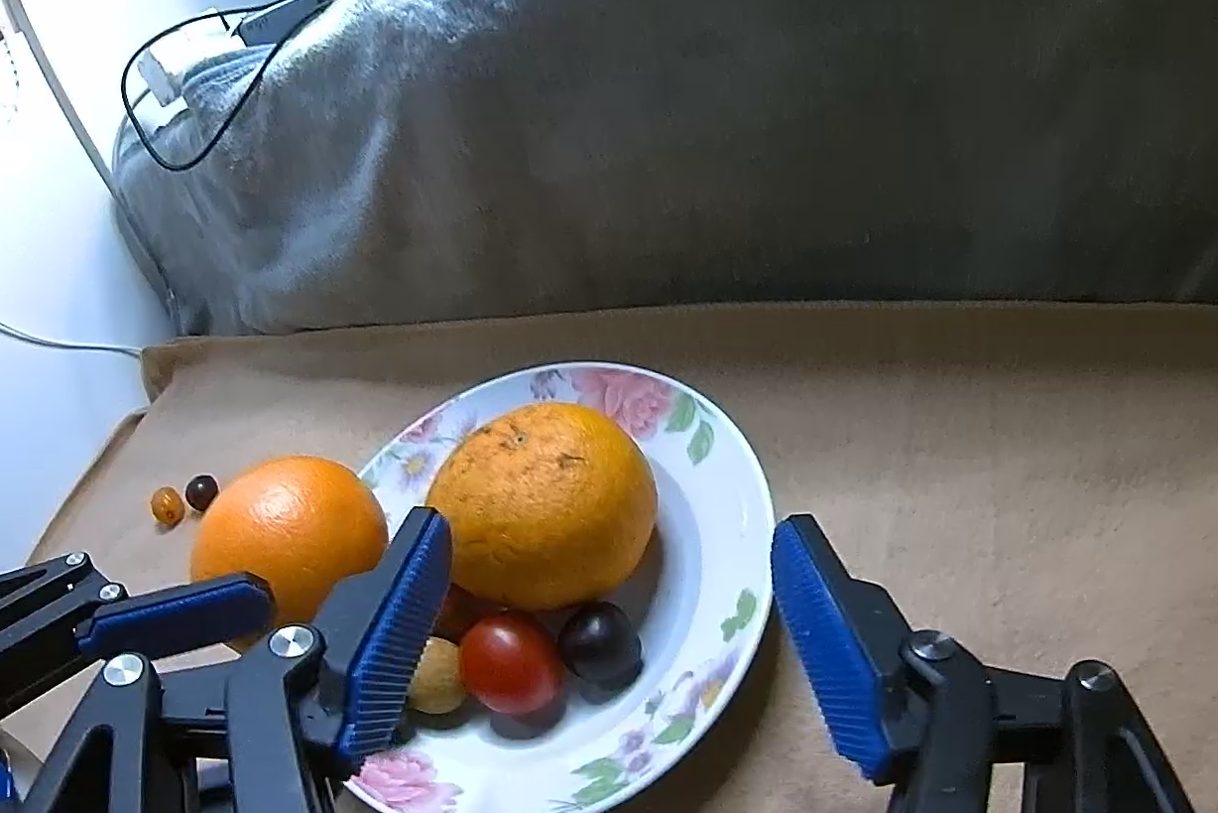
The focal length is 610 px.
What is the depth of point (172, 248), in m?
0.425
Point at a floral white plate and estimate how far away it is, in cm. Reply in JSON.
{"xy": [477, 775], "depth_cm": 14.7}
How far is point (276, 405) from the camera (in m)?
0.366
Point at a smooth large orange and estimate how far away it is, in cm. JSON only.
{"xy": [548, 493], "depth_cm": 16.7}
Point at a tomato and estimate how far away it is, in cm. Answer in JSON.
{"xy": [510, 664], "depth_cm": 16.1}
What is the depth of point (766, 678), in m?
0.159
